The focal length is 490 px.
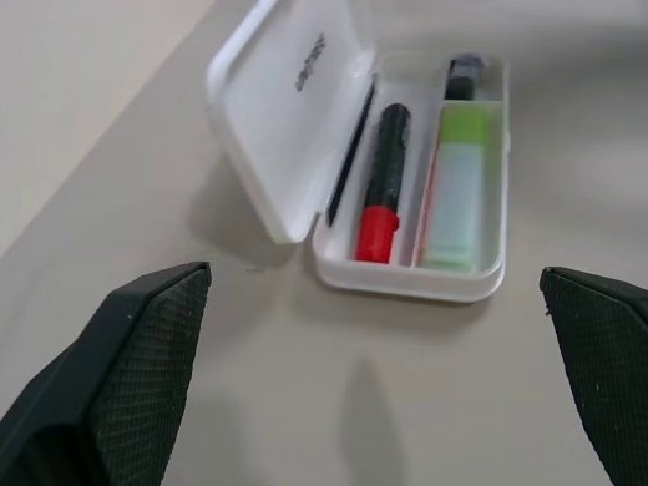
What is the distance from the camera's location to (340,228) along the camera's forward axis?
0.24 m

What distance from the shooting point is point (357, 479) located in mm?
168

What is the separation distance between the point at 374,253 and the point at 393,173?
50 millimetres

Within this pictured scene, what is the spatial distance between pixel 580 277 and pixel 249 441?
13.7cm

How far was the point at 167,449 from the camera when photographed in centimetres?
7.9

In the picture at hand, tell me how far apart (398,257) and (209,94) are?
0.11 m

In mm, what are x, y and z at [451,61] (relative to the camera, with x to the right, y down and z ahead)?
(81, -115, 309)

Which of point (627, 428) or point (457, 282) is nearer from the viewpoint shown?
point (627, 428)

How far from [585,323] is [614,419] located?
0.056 ft

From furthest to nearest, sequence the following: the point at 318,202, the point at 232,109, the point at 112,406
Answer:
the point at 318,202, the point at 232,109, the point at 112,406

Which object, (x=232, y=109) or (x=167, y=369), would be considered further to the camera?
(x=232, y=109)

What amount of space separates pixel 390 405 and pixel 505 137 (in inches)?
6.13

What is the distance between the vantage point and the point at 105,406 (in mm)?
62

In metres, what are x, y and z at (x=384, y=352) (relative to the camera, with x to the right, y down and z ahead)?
(0.025, 0.045, 0.200)

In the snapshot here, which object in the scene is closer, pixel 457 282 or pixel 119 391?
pixel 119 391

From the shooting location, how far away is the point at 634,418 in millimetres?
69

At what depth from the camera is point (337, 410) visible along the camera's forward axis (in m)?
0.19

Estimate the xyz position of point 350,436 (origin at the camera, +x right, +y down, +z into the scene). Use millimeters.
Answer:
(10, 71, 179)

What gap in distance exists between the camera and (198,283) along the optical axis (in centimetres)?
9.9

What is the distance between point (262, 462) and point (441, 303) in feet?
0.32

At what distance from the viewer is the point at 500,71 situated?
1.004 feet

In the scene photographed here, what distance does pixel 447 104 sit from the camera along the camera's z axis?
276mm

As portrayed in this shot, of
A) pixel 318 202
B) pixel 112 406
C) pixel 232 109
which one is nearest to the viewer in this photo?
pixel 112 406
